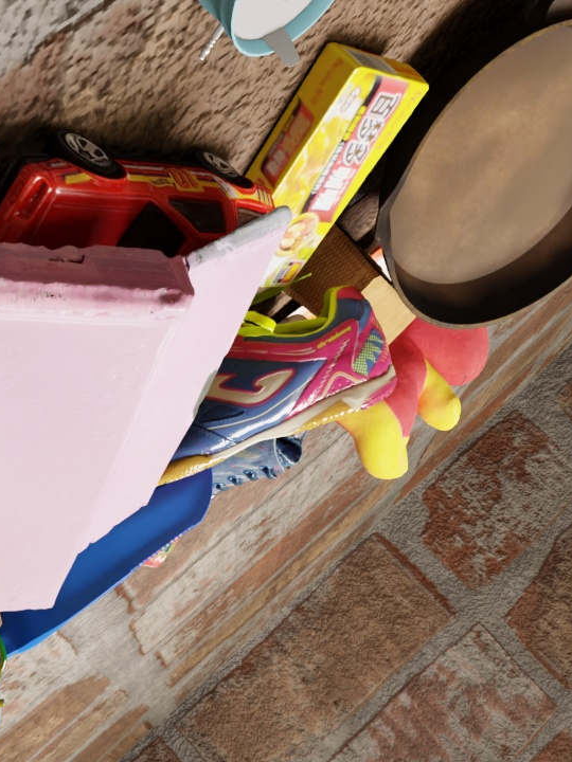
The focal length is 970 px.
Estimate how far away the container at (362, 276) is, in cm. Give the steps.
Endpoints: (310, 257), (394, 338)
Real size ≈ 8.6 cm
Size in the image = √((394 - 310)² + (338 - 257)²) = 117 px
Depth = focal length · real size / size in the image = 970 · 8.6 / 117 = 71.3 cm
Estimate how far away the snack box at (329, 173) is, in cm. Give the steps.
Endpoints: (409, 67), (263, 287)
Real size ≈ 15.4 cm
Size in the image = √((409 - 263)² + (287 - 67)²) = 264 px
Depth = focal length · real size / size in the image = 970 · 15.4 / 264 = 56.6 cm
